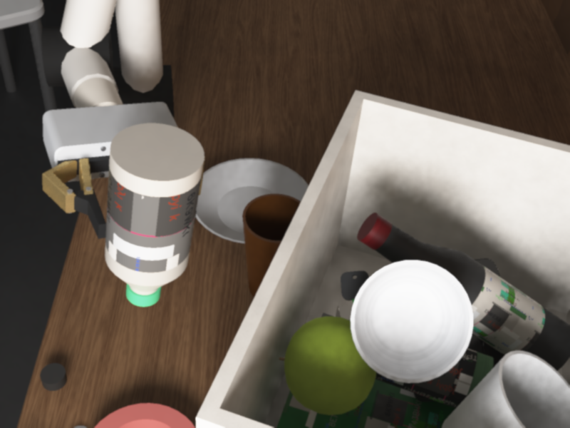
- sensor-to-bottle at (486, 292) distance (m): 0.68
- spatial distance the bottle at (486, 292) to the spot at (540, 401) (m): 0.11
- the spot at (273, 235) vs the bowl at (412, 321) depth delta (m): 0.20
- distance from camera to the spot at (540, 401) (m): 0.62
- the cap at (53, 376) depth value (m): 0.73
- the spot at (355, 177) z-depth (m): 0.82
- measured distance the cap at (53, 376) to the bowl at (412, 321) (m): 0.36
- which farther the spot at (521, 372) or the spot at (451, 205): spot at (451, 205)
